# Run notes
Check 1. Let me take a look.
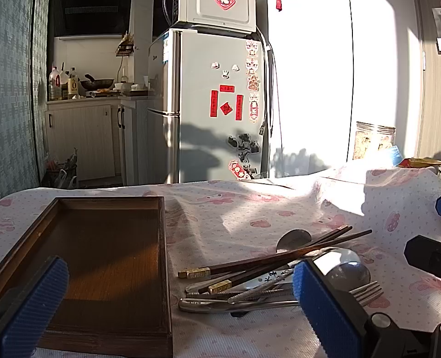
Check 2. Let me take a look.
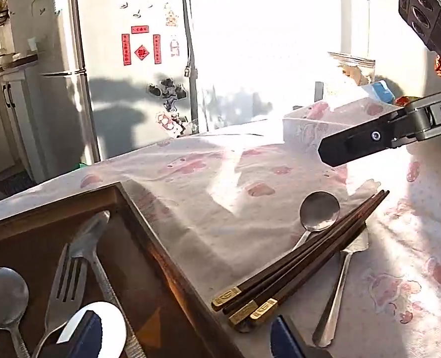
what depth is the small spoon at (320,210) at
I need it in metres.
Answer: about 0.289 m
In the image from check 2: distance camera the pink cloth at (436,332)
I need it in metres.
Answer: about 0.166 m
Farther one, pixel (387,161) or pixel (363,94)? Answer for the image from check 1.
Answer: pixel (363,94)
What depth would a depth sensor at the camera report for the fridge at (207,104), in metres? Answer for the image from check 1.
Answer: about 0.997 m
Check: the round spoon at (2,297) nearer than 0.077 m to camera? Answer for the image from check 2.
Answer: no
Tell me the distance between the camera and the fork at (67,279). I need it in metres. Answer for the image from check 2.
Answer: about 0.188 m
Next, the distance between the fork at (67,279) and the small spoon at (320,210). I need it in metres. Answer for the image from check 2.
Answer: about 0.233 m
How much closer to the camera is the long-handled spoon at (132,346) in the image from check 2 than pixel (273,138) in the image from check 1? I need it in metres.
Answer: 1.014 m
